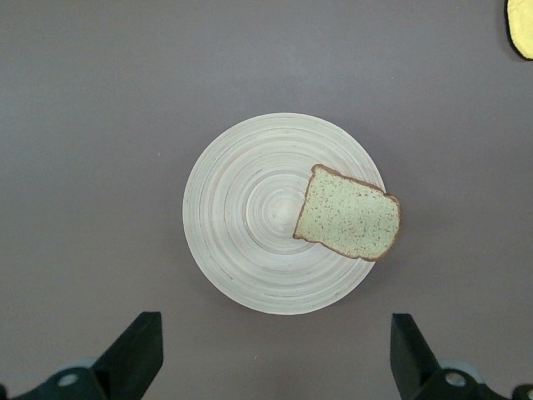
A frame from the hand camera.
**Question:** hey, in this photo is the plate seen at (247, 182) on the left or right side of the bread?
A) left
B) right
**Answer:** A

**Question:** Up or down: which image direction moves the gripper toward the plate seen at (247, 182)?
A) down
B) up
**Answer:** B

